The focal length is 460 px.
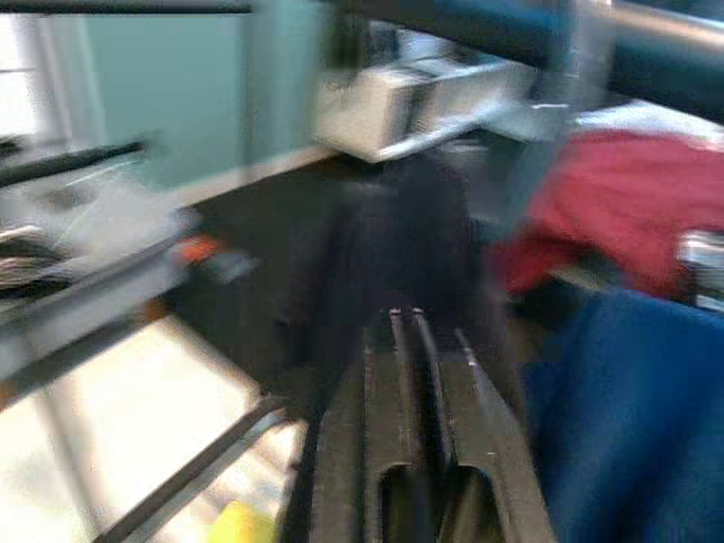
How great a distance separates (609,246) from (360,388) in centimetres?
114.3

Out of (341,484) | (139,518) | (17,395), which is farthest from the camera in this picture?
(17,395)

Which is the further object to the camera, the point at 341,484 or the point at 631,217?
the point at 631,217

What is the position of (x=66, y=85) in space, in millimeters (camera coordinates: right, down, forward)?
(-737, -450, 1125)

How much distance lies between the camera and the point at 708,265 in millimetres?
945

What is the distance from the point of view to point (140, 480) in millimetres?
873

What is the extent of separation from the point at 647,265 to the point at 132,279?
3.741ft

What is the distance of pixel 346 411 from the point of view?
73 millimetres

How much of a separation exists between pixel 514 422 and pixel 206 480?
953mm

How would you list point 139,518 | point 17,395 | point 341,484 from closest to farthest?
point 341,484, point 139,518, point 17,395

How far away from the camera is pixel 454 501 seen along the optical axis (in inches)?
2.59

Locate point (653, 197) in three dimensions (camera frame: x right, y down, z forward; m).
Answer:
(0.712, -0.169, 1.107)

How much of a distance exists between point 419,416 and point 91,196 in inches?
42.34

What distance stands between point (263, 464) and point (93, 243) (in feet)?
1.798

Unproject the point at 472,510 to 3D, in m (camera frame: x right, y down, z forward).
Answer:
(0.016, 0.035, 0.065)

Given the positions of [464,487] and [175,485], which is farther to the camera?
[175,485]

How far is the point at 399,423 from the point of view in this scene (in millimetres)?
69

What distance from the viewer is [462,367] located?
8.1cm

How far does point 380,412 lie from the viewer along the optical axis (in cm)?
7.1

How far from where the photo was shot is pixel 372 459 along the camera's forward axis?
0.064m

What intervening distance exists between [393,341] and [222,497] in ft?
3.055

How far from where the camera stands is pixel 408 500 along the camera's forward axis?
0.216 ft

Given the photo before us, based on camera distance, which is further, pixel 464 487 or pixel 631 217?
pixel 631 217
